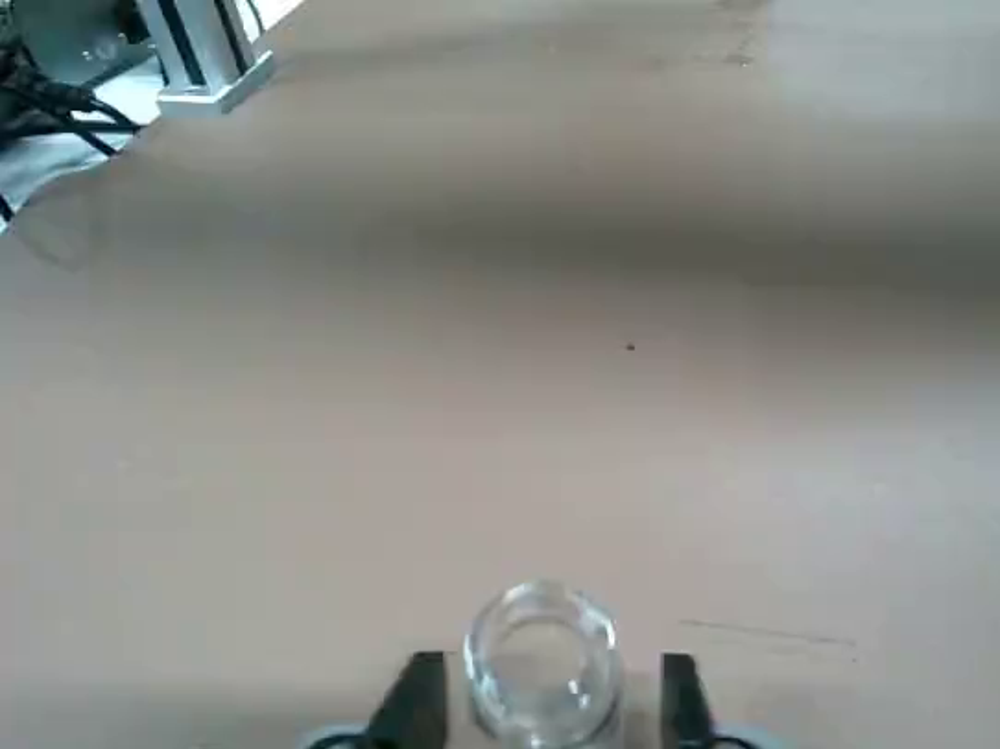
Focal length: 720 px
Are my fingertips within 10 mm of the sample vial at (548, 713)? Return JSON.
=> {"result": false}
